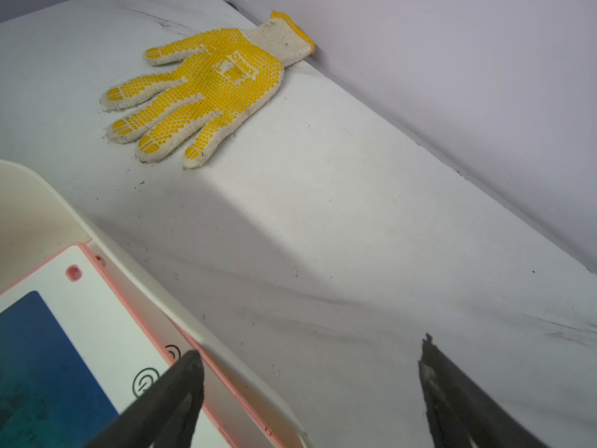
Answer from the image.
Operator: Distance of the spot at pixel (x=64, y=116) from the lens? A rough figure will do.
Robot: 249 mm.
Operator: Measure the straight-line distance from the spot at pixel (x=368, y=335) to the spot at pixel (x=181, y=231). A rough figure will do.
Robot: 160 mm.
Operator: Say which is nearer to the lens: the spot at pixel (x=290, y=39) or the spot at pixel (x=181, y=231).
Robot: The spot at pixel (x=181, y=231).
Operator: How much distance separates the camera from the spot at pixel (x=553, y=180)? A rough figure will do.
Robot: 212 mm.
